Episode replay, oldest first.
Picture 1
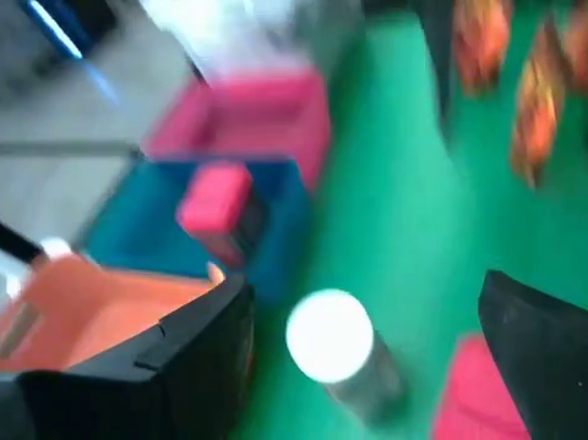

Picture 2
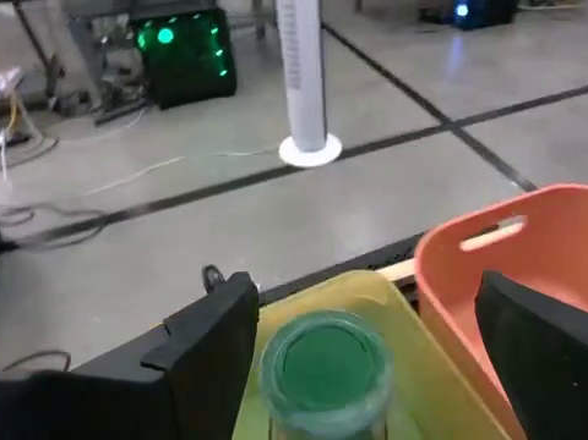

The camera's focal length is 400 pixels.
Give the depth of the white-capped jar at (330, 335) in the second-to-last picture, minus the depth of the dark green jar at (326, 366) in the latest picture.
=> 7.8 cm.
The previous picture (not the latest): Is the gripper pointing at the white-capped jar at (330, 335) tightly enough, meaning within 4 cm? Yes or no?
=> No.
